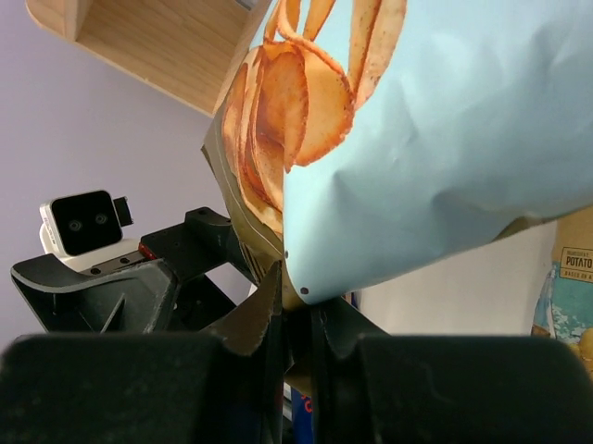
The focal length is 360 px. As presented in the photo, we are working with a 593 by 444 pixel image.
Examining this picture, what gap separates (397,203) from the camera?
7.8 centimetres

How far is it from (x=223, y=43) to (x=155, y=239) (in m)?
0.444

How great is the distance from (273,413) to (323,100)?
0.243 feet

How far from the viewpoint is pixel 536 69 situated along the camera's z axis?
6.0 cm

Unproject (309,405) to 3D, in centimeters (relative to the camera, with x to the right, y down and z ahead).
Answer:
(1.1, 21.8, 43.8)

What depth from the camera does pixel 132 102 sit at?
656 millimetres

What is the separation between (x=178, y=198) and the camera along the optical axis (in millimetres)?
700

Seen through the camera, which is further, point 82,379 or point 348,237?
point 348,237

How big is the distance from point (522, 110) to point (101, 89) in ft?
2.359

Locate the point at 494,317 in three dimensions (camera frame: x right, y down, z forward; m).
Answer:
(0.180, 0.085, 0.335)

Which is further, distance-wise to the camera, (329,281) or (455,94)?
(329,281)

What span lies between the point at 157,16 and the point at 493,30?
594 millimetres

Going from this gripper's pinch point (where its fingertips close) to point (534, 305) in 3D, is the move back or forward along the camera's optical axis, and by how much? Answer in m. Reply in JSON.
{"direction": "forward", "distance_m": 0.161}

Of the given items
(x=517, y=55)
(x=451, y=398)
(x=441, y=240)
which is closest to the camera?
(x=451, y=398)

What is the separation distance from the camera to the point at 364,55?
0.077 meters

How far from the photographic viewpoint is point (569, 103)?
0.061m

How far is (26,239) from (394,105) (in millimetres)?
676

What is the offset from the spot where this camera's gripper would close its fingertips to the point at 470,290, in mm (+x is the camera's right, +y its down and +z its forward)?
(172, 46, 213)

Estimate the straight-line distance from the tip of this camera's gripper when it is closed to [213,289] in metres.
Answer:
0.134

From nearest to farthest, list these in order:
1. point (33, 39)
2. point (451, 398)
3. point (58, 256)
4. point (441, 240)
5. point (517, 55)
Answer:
point (451, 398)
point (517, 55)
point (441, 240)
point (58, 256)
point (33, 39)

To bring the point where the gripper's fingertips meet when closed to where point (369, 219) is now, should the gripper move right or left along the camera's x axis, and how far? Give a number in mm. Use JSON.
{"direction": "right", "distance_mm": 17}

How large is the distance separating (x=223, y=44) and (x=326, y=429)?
62.7cm

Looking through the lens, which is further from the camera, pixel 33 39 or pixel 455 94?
pixel 33 39

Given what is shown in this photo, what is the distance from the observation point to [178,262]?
0.826 feet

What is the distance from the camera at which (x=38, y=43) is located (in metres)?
0.580

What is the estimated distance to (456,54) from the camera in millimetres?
65

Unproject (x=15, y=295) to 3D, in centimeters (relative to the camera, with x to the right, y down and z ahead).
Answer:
(-44.7, 10.9, 56.2)
